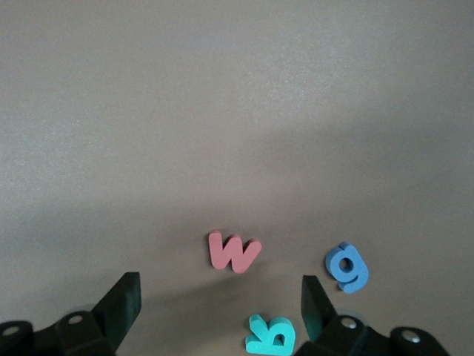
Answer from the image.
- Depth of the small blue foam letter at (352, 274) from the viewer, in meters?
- I'd estimate 0.203m.
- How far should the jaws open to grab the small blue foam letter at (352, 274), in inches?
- Maybe 0.9in.
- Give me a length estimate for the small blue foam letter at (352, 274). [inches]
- Roughly 1.4in at its longest.
